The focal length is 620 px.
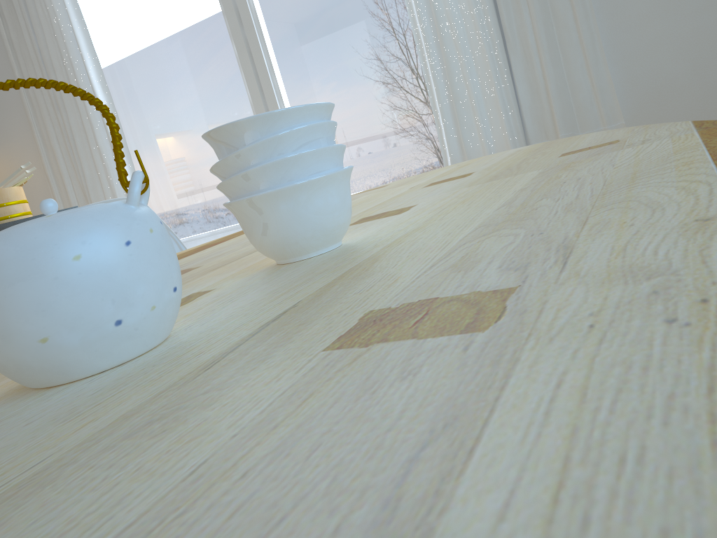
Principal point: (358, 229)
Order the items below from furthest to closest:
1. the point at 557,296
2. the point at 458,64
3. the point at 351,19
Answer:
1. the point at 351,19
2. the point at 458,64
3. the point at 557,296

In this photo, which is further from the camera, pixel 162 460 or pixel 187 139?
pixel 187 139

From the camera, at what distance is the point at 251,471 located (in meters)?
0.21

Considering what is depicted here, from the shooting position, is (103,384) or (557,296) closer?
(557,296)

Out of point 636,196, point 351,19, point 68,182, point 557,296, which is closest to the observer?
point 557,296

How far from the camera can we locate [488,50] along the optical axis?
2594 millimetres

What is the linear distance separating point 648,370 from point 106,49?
4101 mm

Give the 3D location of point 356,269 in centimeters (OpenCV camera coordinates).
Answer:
(0, 3, 52)

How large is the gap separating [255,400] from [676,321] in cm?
17

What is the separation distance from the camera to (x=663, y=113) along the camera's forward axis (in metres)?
2.48

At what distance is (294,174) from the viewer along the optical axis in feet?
2.08

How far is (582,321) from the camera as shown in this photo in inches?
9.9

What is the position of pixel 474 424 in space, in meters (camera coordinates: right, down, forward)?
(0.04, 0.06, 0.19)

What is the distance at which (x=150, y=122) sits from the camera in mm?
3761

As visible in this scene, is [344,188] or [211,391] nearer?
[211,391]

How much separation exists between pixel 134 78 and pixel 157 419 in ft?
12.5

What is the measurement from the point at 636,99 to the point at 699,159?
2163 mm

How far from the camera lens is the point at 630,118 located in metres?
2.54

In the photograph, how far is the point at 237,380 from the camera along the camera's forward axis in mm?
311

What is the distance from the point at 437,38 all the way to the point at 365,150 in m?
0.69

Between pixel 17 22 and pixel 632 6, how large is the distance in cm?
351

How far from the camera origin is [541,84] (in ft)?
8.42

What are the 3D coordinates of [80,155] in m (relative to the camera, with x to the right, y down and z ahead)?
(-1.70, -0.45, 3.78)
